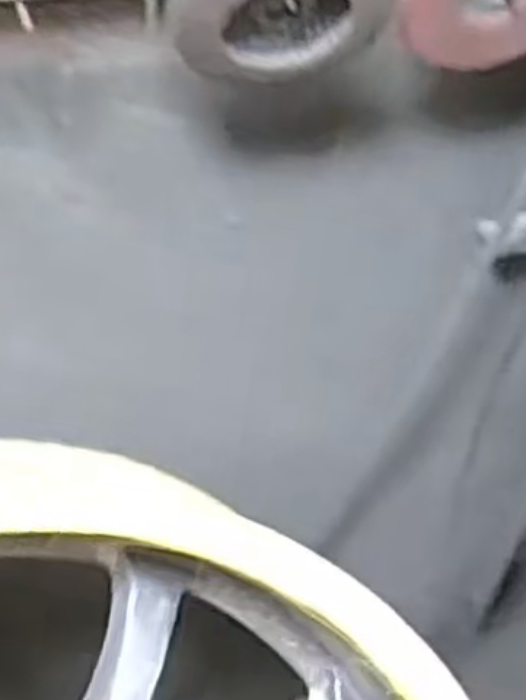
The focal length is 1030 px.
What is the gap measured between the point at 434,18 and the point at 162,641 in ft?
1.002

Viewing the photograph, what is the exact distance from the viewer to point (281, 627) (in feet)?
1.623

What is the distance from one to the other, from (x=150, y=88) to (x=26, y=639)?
0.464m

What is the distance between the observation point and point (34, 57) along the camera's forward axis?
49.6 cm

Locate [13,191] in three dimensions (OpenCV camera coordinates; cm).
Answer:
(-13.0, -8.3, 55.1)

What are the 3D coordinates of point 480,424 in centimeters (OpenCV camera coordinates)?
(17.7, 6.1, 82.7)

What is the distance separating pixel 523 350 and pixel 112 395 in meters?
0.310

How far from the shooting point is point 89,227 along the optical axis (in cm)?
57.6

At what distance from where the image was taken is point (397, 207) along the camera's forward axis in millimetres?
630

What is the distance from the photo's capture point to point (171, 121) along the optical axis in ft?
1.794

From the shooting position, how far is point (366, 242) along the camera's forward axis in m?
0.635

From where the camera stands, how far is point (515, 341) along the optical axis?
751 millimetres

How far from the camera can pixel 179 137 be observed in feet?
1.812

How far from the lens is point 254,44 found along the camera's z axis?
0.468 metres

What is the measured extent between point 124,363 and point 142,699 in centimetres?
25.3

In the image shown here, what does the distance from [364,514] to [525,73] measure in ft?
1.396

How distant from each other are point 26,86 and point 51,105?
0.015m

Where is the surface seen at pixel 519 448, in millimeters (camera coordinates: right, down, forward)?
(215, 83, 851)
